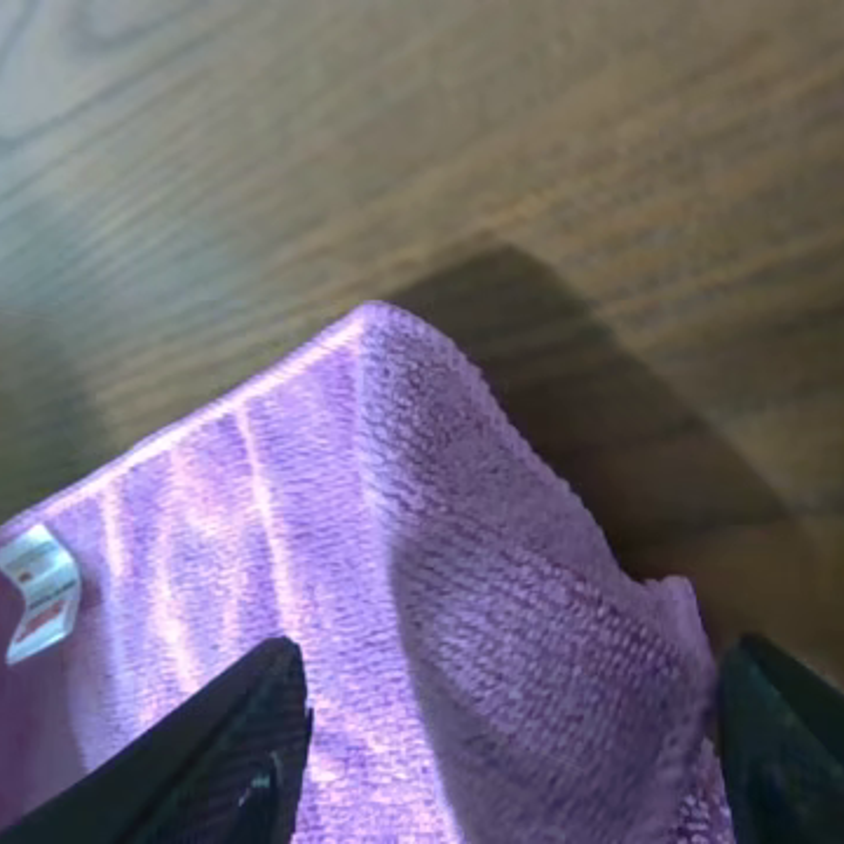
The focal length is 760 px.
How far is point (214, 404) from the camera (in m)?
0.18
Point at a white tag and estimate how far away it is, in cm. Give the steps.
Position in the image: (36, 563)
Opposite edges: (28, 532), (48, 645)
Apparent size = √((48 - 28)² + (645 - 532)²) = 115 px
Real size ≈ 3.3 cm
Distance from the camera = focal length × real size / apparent size = 760 × 3.3 / 115 = 21.8 cm
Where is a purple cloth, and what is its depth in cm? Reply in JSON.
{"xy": [338, 514], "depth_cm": 14.9}
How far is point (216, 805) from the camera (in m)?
0.07
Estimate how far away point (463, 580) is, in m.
0.10
